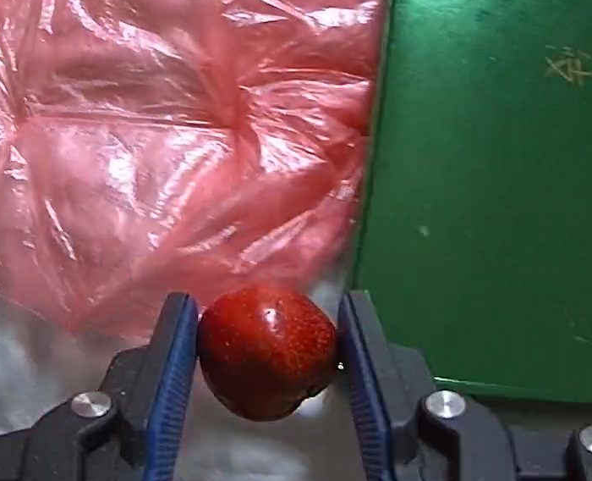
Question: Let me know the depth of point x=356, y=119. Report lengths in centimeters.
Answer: 20.9 centimeters.

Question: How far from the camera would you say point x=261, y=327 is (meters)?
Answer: 0.112 meters.

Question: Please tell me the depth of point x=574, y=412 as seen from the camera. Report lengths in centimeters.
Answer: 17.5 centimeters.

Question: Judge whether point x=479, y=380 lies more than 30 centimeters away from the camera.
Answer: No.

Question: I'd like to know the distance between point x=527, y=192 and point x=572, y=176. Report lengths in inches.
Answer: 1.0 inches.

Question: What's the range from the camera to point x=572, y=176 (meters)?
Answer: 0.203 meters.

